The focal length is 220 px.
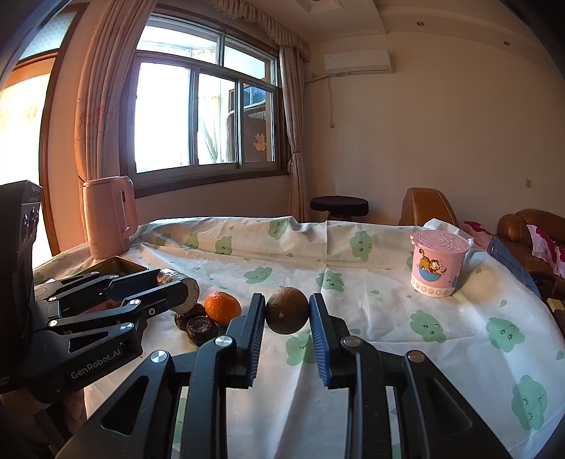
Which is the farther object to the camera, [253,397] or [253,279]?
[253,279]

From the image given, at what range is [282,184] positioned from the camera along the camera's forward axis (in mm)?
2382

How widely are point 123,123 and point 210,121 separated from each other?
0.82 m

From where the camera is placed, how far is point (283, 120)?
7.246 feet

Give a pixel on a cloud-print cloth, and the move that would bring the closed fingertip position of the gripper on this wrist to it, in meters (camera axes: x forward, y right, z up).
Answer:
(406,346), offset (0.065, 0.135, -0.079)

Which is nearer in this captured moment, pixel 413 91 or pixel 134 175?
pixel 134 175

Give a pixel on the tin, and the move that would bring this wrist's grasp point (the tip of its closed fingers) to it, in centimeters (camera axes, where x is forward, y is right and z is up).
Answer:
[113,264], offset (21.1, -35.1, -0.6)

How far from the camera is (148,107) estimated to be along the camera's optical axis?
41.38 inches

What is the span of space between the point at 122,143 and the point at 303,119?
2078mm

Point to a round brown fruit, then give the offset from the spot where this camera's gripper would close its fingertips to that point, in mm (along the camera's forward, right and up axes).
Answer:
(287, 316), offset (-19, 0, -2)

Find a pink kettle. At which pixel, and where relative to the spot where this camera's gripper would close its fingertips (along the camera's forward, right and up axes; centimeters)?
[109, 215], offset (30.7, -46.8, 11.0)

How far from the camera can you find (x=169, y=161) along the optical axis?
133.7 cm

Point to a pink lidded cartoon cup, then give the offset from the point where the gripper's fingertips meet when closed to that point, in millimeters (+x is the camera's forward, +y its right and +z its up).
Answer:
(438, 268), offset (128, 222, -1)

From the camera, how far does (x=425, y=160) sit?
1.85 m

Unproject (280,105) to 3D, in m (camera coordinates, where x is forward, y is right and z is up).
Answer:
(2.128, -0.050, 1.589)

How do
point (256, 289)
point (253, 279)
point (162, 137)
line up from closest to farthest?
1. point (256, 289)
2. point (253, 279)
3. point (162, 137)

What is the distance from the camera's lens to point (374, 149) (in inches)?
83.80

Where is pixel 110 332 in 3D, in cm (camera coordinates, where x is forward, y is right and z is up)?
(7.6, -8.8, -4.5)

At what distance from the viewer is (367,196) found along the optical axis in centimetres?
234.9

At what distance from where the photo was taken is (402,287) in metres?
0.31

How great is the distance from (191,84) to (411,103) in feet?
7.16

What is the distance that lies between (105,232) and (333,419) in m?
0.63
